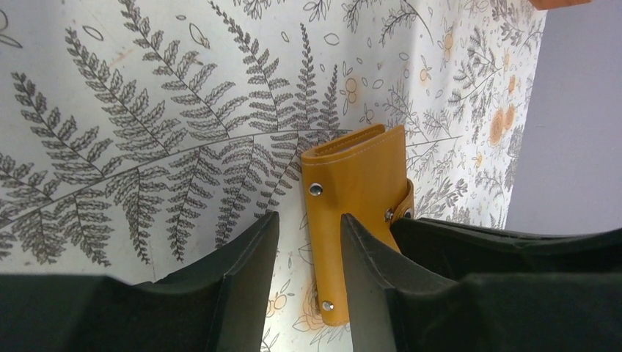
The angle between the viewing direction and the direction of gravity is 45°.
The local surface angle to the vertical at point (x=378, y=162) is 88°.
